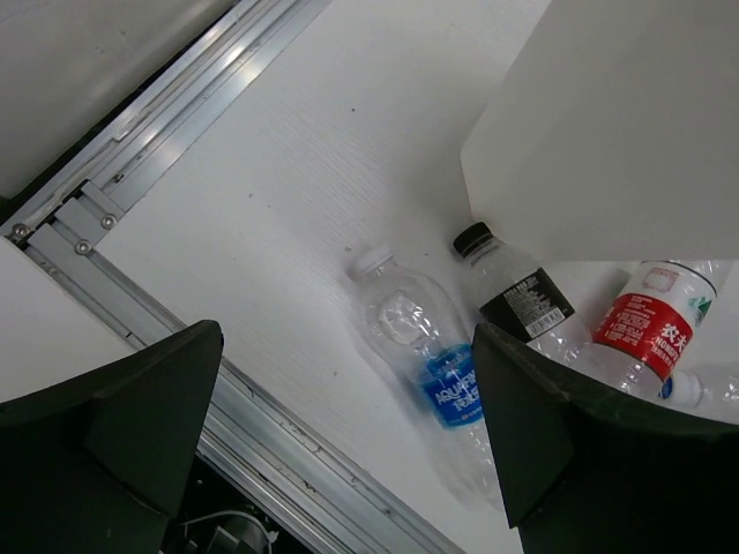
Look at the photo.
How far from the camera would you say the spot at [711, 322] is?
16.7 inches
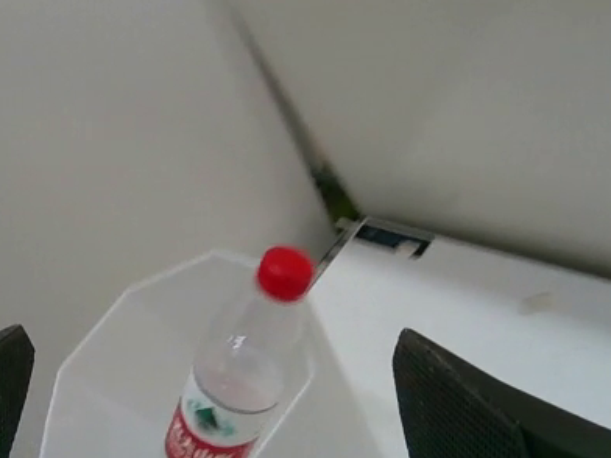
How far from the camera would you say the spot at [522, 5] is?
18.5 inches
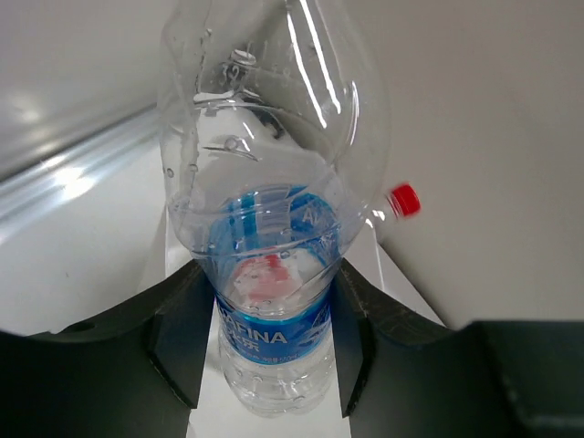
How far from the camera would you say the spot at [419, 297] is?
30.8 inches
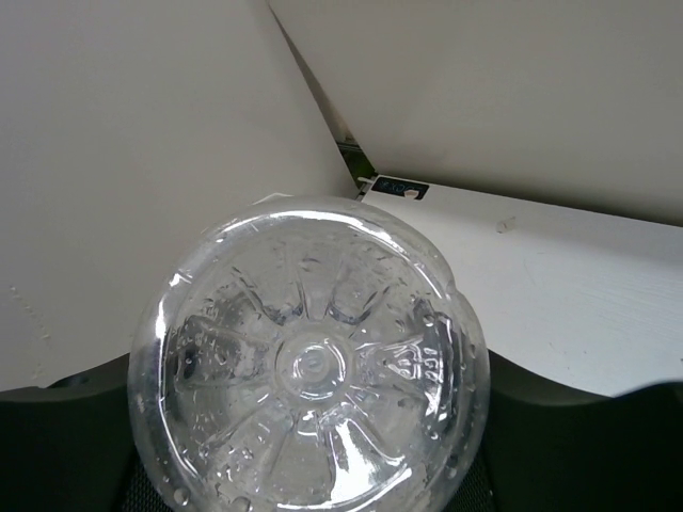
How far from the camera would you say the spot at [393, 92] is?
23.1 inches
